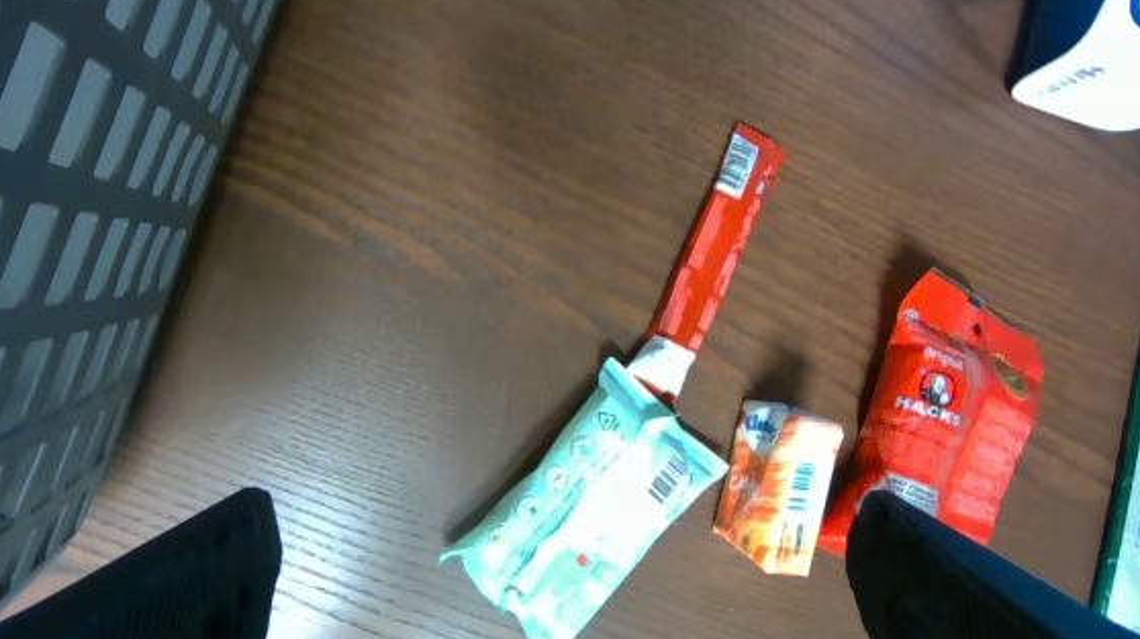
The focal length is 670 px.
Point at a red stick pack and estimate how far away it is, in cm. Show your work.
Pixel: (750, 166)
Edge pixels: (651, 386), (763, 134)
Size in pixels = √((763 − 651)² + (386 − 134)²) = 276 px
Physical size ≈ 14.8 cm
Depth = focal length × physical size ÷ size in pixels = 670 × 14.8 ÷ 276 = 35.9 cm
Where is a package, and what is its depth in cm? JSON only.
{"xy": [955, 397], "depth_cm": 33.2}
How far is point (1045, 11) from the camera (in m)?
0.375
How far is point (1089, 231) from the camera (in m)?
0.394
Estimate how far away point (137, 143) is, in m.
0.193
